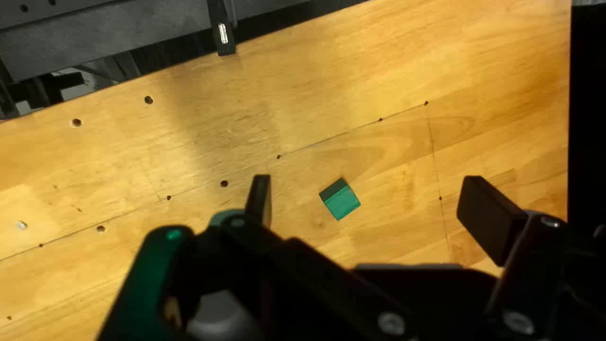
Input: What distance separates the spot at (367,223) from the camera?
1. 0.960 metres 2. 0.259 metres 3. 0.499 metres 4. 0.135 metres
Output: 3. 0.499 metres
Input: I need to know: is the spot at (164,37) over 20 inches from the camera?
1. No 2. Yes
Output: 1. No
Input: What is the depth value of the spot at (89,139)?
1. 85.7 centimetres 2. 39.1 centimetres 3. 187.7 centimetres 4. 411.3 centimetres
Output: 2. 39.1 centimetres
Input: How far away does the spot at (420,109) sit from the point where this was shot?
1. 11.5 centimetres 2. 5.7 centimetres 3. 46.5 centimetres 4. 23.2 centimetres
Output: 3. 46.5 centimetres
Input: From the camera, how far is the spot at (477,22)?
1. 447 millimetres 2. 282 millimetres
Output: 1. 447 millimetres
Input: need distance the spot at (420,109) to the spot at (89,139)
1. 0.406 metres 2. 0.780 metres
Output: 1. 0.406 metres
